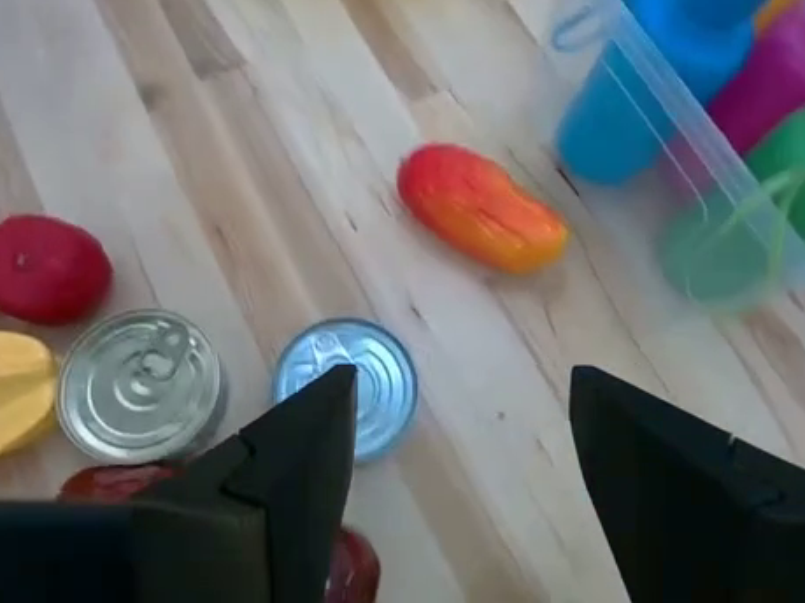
My fingers vs the red pepper at [46, 272]: how far apart, left to right?
Close to 21.5 centimetres left.

is the can at [142, 383] left of the jaws
Yes

How far must the end effector move forward until its tips are level with the red pepper at [46, 272]?
The red pepper at [46, 272]: 20.2 centimetres.

Gripper pointing at the orange-red pepper at [463, 197] with under 1.4 centimetres of offset from its axis?
No

